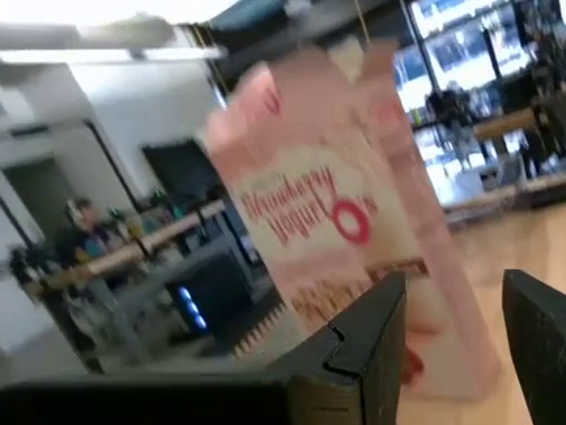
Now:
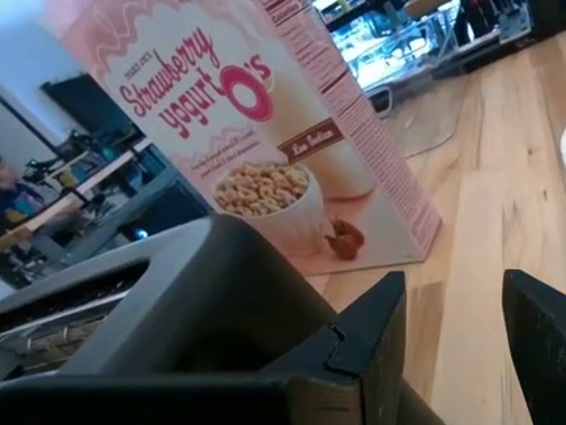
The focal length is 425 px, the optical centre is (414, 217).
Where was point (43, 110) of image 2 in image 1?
[136, 167]
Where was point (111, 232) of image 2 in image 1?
[158, 286]
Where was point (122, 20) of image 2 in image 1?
[266, 149]
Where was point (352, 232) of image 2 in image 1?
[413, 358]
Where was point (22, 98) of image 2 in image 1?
[122, 154]
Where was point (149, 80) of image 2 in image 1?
[270, 193]
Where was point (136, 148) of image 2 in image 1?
[203, 213]
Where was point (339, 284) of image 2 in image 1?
hidden
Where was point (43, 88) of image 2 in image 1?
[143, 149]
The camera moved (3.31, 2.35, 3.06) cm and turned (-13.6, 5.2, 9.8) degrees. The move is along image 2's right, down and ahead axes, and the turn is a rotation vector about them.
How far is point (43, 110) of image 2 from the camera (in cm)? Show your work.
Match in image 1: (136, 167)
Lens distortion: small
Without the rotation = (136, 167) rotated by (13.6, -5.2, -9.8) degrees = (48, 112)
Parallax in x = 48 − 43 = 5 px, too small to triangulate
Depth by eye ≈ 412.2 cm
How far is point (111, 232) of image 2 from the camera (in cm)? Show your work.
Match in image 1: (158, 286)
Lens distortion: small
Without the rotation = (158, 286) rotated by (13.6, -5.2, -9.8) degrees = (117, 233)
Parallax in x = 117 − 111 = 6 px, too small to triangulate
Depth by eye ≈ 345.1 cm
